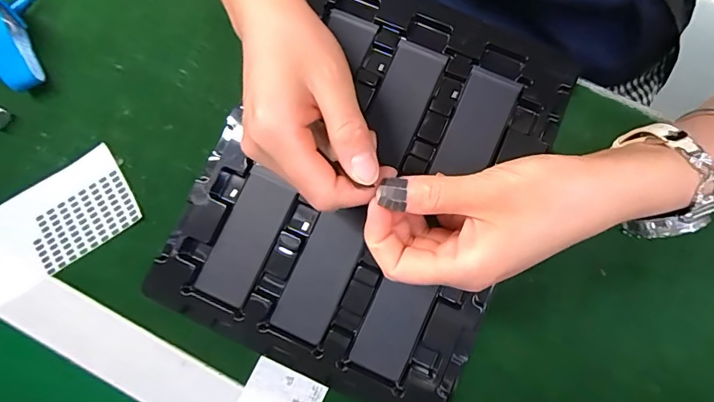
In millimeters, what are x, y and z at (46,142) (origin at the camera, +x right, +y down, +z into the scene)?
(-228, -45, 349)

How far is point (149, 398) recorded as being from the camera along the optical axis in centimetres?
31.5

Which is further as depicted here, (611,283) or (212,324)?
(212,324)

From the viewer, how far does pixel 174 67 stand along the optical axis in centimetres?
34.3

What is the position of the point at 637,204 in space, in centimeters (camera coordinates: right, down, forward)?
(13.9, 0.2, 19.8)

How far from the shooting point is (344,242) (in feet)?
0.991

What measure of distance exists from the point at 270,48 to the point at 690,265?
0.987ft

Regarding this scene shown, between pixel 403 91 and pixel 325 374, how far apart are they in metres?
0.202

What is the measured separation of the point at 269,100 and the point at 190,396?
21.3 centimetres

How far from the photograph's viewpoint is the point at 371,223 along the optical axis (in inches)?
9.03

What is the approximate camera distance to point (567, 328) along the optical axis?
0.919 feet

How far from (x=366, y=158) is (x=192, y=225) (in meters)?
0.158

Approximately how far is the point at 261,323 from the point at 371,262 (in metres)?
0.082

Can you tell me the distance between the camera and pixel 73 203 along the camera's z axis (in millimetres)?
341

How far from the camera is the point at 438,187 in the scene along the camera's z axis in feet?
0.702

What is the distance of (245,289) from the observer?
0.309m

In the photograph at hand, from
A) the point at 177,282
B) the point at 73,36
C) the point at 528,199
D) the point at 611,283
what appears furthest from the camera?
the point at 73,36

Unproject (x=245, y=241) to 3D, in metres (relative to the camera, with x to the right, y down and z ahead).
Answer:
(-0.075, 0.028, 0.315)

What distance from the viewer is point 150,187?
334 mm

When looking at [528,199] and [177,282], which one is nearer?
[528,199]

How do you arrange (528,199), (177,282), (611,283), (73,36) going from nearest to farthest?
(528,199)
(611,283)
(177,282)
(73,36)

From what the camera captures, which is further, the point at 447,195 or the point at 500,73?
the point at 500,73

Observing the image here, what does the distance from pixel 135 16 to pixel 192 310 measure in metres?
0.232
